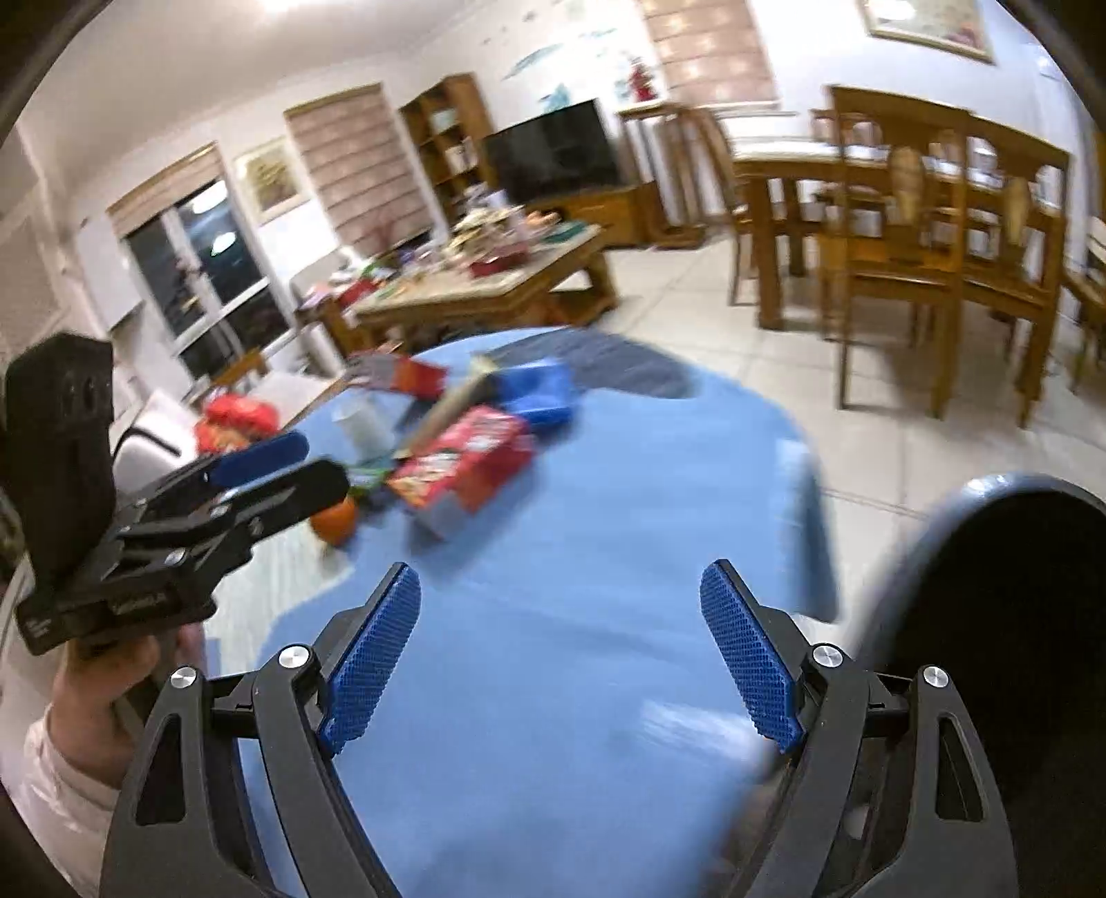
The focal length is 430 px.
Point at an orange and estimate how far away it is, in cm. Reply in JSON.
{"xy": [336, 522], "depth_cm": 28.8}
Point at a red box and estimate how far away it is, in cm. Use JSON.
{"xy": [393, 372], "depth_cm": 34.9}
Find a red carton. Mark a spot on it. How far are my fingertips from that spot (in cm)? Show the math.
Where the fingertips would meet: pixel (558, 582), depth ≈ 12.9 cm
Red carton: pixel (466, 465), depth ≈ 27.2 cm
Ahead = object depth - fingertip depth = 27.2 - 12.9 = 14.3 cm
Right of the fingertips ≈ -5.8 cm
Down from the fingertips ≈ -3.6 cm
Straight-line distance = sqrt(ahead^2 + right^2 + down^2) = sqrt(14.3^2 + (-5.8)^2 + (-3.6)^2) = 15.8 cm
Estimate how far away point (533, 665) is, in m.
0.189
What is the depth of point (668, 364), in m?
0.323
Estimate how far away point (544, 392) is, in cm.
32.9
